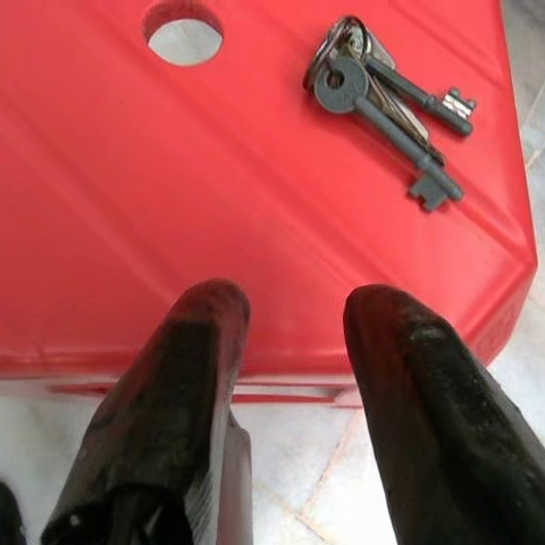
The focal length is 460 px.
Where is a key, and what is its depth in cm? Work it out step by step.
Location: (342, 82)
Opposite edges: (323, 67), (457, 200)
Size in pixels = √((457 − 323)² + (200 − 67)²) = 189 px
Real size ≈ 6.9 cm
Depth = focal length × real size / size in pixels = 460 × 6.9 / 189 = 16.8 cm
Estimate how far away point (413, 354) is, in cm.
6.8
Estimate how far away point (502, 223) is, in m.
0.168
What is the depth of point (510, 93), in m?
0.183
